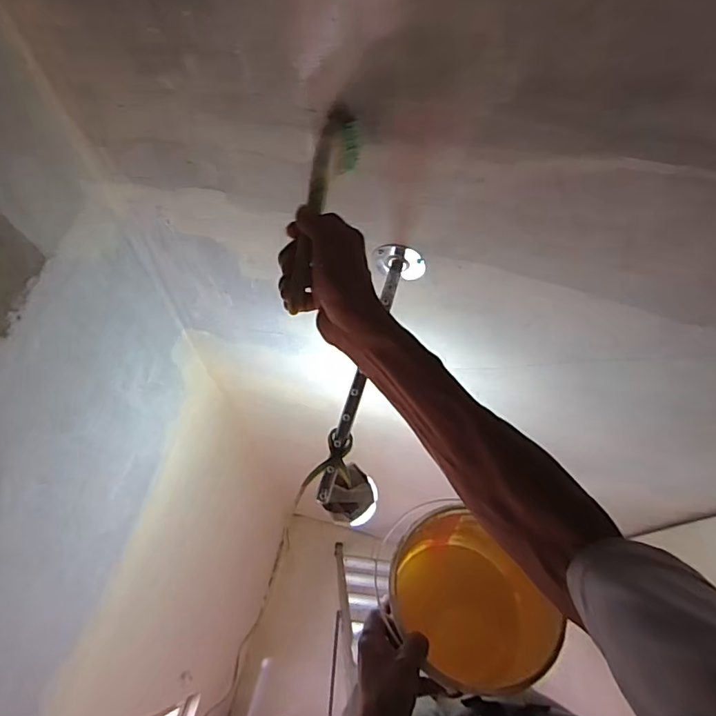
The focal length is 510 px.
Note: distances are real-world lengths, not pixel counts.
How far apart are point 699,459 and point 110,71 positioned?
1.02 meters

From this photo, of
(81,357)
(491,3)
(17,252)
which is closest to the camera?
(491,3)

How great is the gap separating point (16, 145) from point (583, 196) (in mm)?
562

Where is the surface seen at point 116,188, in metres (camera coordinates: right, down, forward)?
(-0.313, -0.220, 0.628)

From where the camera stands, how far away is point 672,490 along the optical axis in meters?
0.96

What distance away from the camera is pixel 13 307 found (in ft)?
1.77

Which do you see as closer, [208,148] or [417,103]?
[417,103]

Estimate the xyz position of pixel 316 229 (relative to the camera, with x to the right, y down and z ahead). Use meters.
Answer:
(-0.036, -0.109, 0.422)

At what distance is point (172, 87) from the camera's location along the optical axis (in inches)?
18.59

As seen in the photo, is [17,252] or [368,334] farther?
[17,252]

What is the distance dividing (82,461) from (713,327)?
2.834 ft

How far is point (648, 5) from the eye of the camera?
32.6cm

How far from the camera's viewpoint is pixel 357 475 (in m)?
0.65

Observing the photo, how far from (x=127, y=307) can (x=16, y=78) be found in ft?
1.15

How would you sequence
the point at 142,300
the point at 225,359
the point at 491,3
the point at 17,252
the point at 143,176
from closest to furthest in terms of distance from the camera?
the point at 491,3
the point at 17,252
the point at 143,176
the point at 142,300
the point at 225,359

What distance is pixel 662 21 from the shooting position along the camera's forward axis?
0.33 m

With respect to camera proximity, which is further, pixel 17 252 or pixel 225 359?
pixel 225 359

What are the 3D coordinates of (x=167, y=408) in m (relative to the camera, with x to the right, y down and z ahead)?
(-0.377, 0.098, 0.986)

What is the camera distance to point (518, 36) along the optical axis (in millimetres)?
364

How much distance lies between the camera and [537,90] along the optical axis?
0.40m

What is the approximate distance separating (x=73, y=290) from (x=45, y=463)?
23.4 centimetres

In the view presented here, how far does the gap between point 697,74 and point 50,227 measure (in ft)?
2.07

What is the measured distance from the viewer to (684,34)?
1.119 ft
